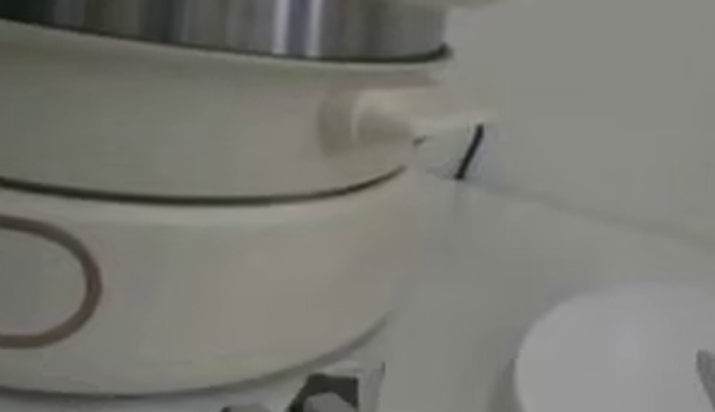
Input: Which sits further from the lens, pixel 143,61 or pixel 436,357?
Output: pixel 436,357
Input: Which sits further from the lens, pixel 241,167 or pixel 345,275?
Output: pixel 345,275
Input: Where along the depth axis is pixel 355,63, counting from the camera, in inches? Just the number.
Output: 12.7
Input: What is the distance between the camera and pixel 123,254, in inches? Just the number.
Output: 12.6
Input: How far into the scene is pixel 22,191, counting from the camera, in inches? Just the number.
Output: 12.3
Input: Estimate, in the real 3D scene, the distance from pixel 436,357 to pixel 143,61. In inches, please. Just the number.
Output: 8.2
